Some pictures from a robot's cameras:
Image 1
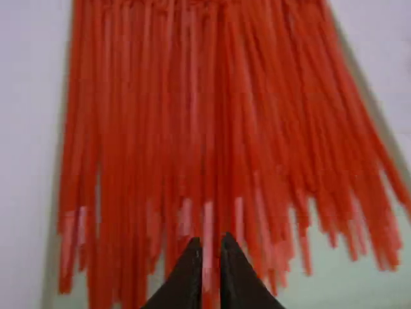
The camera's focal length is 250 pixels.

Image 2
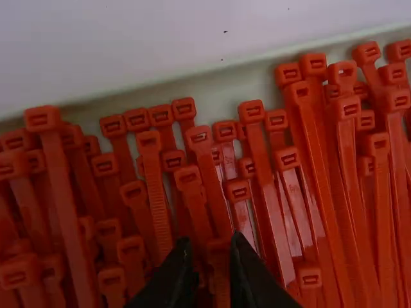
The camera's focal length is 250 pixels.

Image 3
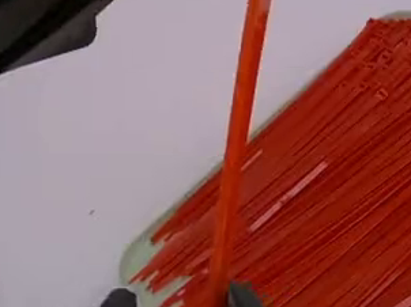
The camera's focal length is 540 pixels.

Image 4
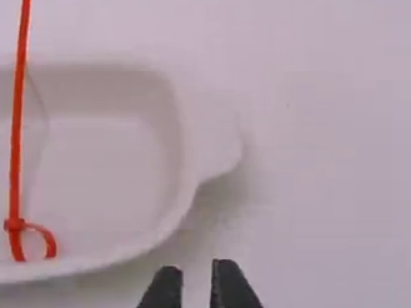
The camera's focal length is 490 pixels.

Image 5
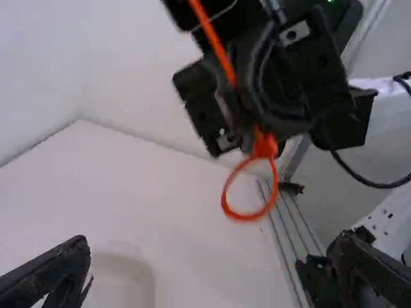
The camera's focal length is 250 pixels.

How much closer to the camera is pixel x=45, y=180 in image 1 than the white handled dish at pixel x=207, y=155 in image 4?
0.082 m
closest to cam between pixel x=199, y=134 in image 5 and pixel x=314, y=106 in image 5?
Pixel x=314, y=106 in image 5
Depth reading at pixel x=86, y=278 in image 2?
0.085 m
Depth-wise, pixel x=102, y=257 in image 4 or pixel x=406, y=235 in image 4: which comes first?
Pixel x=102, y=257 in image 4
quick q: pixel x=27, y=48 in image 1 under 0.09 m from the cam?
No
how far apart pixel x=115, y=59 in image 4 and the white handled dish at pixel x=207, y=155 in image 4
0.098 m
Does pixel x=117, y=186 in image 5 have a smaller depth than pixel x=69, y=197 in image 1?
No
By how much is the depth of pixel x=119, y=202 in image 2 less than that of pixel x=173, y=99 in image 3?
0.500 m
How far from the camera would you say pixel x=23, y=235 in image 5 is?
0.426 m
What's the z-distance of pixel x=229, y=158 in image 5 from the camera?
0.944 m
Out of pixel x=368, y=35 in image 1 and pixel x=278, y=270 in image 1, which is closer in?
Pixel x=278, y=270 in image 1
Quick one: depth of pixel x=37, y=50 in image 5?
0.588 m
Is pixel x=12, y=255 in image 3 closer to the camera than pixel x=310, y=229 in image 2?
No
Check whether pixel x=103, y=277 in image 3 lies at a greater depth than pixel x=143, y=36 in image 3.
No
